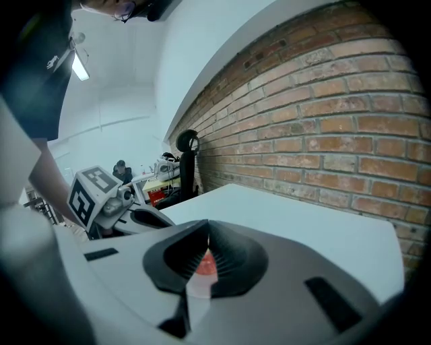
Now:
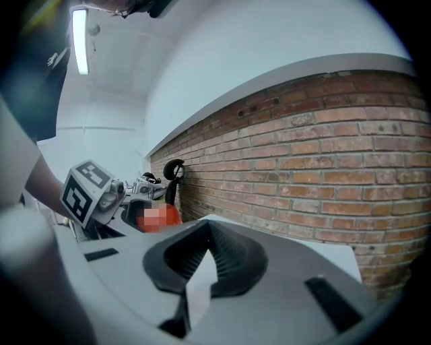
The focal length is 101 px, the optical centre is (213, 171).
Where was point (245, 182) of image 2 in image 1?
[264, 140]
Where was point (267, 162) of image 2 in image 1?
[286, 111]
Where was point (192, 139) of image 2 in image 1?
[202, 108]
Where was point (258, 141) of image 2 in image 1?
[272, 88]
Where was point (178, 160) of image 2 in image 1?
[189, 131]
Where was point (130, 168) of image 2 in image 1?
[152, 153]
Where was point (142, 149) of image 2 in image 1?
[159, 134]
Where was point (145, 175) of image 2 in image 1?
[164, 155]
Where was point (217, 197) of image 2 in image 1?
[235, 163]
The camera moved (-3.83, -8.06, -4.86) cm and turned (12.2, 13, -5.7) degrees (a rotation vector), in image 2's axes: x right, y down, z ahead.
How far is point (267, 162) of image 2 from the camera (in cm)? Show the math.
Match in image 1: (286, 111)
Lens distortion: too large to triangulate
Depth ≈ 43.0 cm
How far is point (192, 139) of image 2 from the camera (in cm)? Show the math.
Match in image 1: (202, 108)
Lens distortion: too large to triangulate
Depth ≈ 83.6 cm
